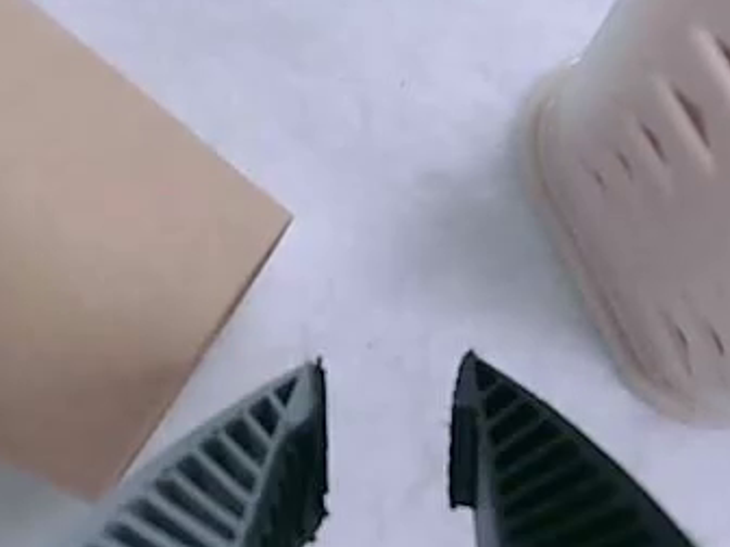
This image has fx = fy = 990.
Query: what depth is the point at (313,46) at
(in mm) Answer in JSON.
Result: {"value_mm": 175}
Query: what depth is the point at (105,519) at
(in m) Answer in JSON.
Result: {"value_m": 0.099}
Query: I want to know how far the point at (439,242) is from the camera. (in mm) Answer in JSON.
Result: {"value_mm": 176}
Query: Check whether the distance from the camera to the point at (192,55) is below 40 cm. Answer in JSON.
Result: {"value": true}
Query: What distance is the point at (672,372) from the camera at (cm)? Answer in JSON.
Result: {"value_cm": 16.4}
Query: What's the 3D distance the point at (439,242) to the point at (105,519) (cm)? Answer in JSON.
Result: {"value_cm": 9.1}
